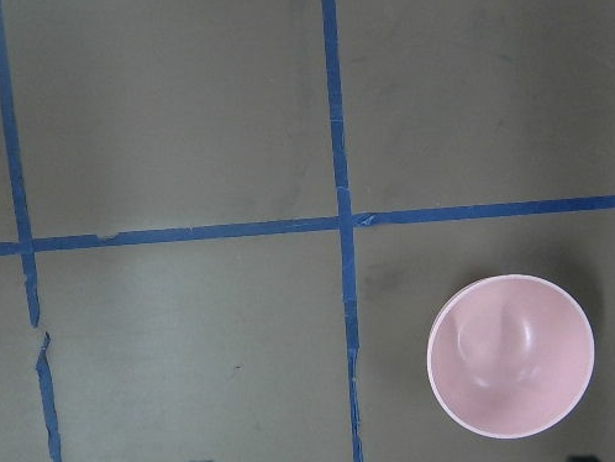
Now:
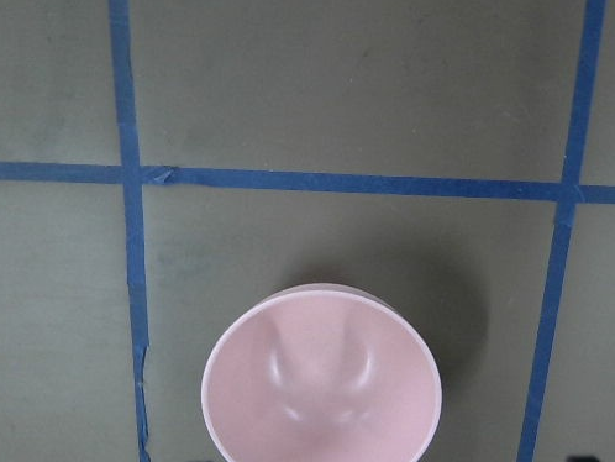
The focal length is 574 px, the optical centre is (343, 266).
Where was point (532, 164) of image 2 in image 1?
out of view
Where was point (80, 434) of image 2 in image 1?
[307, 427]
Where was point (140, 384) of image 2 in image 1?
[353, 380]
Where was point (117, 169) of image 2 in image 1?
[336, 219]
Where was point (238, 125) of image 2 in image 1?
[418, 179]
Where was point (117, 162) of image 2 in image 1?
[336, 214]
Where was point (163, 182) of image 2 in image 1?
[368, 224]
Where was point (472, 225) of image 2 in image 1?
[583, 230]
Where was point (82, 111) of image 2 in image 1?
[312, 182]
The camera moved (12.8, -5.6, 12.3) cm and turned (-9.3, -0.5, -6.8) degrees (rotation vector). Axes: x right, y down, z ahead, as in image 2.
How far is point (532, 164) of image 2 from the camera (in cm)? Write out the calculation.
Same point in image 1: out of view, so can't triangulate
Depth by eye: about 30.8 cm
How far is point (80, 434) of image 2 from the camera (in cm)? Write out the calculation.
Same point in image 1: (307, 427)
Lens distortion: small
Without the rotation = (307, 427) rotated by (9.3, 0.5, 6.8) degrees = (300, 325)
Shift in x = 300 - 80 = 220 px
Pixels from centre = 300 - 343 = -43 px
Depth = (focal length * move right - pixels from centre * move ahead) / shift = (574 * 12.8 - (-43) * 12.3) / 220 = (7347.2 - (-528.9)) / 220 = 7876.1 / 220 = 35.8 cm
